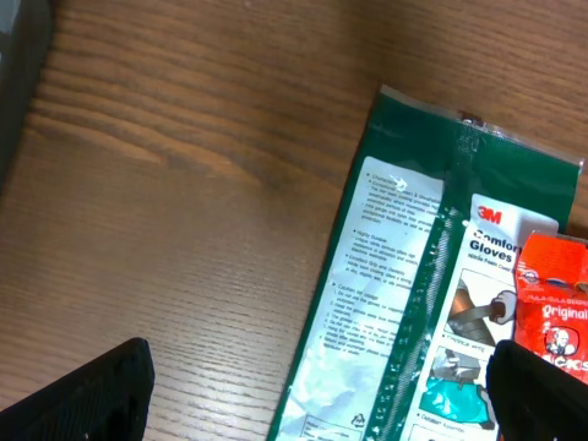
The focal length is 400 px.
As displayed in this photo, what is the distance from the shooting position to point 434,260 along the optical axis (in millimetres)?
232

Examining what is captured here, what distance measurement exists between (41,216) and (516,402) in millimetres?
264

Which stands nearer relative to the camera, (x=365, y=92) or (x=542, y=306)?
(x=542, y=306)

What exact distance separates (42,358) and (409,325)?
0.221 meters

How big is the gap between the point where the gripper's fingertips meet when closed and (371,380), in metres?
0.155

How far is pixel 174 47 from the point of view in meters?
0.252

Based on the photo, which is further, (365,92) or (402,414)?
(365,92)

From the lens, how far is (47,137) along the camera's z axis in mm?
250

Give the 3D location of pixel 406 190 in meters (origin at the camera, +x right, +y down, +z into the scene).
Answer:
(0.069, -0.018, 0.240)

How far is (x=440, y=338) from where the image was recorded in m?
0.228

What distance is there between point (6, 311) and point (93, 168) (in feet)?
0.329

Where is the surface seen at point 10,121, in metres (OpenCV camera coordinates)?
(-0.162, -0.057, 0.235)

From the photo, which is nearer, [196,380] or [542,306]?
[542,306]

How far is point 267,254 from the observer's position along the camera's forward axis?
247mm

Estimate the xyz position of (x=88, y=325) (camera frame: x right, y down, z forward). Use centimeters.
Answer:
(-12.4, 6.3, 24.6)

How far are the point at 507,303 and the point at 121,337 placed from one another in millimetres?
232

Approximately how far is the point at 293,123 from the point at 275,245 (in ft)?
0.255

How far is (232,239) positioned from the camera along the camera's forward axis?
24.7cm

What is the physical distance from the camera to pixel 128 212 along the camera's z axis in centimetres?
24.8

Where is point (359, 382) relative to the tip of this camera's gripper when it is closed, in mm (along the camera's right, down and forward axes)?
(35, 62, 137)

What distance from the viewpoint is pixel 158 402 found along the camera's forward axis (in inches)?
9.61

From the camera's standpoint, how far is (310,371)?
0.772 feet

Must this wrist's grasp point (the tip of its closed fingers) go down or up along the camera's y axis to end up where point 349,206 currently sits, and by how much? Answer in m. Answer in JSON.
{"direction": "up", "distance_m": 0.042}

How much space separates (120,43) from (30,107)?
0.068 m

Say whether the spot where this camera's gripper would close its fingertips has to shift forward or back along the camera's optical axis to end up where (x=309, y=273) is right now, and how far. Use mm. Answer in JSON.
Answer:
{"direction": "forward", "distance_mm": 152}
